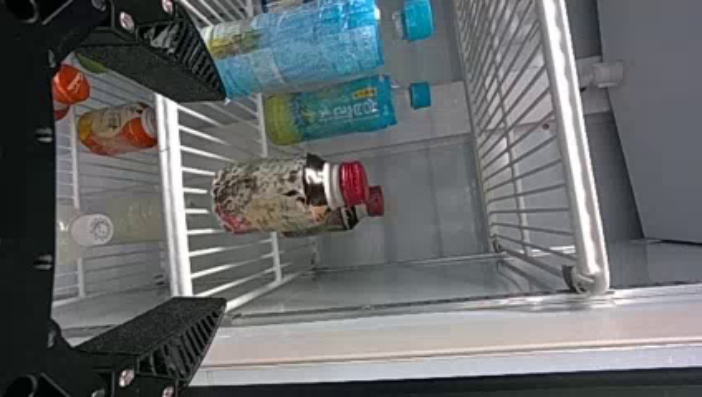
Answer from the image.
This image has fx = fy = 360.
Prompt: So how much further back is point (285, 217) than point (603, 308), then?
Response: 7.9 centimetres

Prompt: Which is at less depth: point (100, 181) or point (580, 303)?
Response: Point (580, 303)

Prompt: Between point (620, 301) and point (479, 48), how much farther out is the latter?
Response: 22.7 centimetres

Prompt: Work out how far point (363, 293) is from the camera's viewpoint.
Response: 35.3 centimetres

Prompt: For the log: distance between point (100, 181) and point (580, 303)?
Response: 64.6 centimetres

